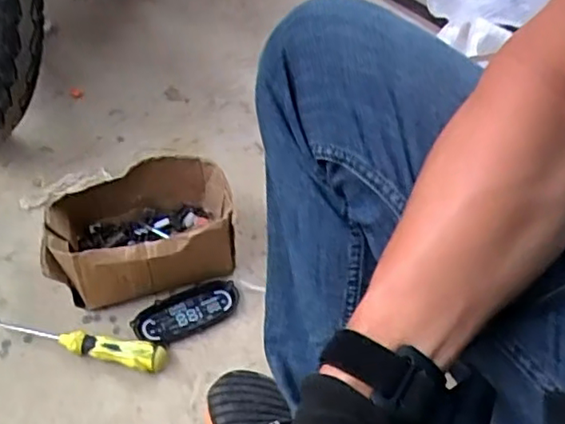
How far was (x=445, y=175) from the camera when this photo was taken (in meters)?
0.333

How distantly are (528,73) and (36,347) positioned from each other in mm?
603

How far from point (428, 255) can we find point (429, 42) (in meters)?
0.157

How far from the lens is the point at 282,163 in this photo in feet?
1.484

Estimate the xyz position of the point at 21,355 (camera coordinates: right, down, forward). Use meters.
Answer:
(-0.299, 0.165, 0.692)

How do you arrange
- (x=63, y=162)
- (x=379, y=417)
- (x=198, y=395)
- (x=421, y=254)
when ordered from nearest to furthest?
1. (x=379, y=417)
2. (x=421, y=254)
3. (x=198, y=395)
4. (x=63, y=162)

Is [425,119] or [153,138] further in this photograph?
[153,138]

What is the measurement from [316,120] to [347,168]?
0.038m

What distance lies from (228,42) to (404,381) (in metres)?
0.957

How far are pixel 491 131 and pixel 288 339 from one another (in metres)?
0.264

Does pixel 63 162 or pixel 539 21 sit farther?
pixel 63 162

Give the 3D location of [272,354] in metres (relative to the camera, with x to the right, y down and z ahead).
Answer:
(-0.009, 0.121, 0.520)

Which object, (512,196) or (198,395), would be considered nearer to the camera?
(512,196)

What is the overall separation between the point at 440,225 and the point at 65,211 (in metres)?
0.538

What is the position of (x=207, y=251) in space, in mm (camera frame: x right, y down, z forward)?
(-89, 47, 721)

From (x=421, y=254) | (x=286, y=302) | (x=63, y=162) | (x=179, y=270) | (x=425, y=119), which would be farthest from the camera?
(x=63, y=162)

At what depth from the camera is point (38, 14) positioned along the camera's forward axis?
71.3 centimetres

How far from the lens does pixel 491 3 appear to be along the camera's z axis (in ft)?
3.520

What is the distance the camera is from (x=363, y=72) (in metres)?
0.398

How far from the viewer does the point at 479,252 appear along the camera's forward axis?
317 mm

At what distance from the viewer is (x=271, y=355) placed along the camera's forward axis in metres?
0.520

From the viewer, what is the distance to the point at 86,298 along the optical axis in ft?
2.344

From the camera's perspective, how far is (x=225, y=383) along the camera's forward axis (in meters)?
0.629
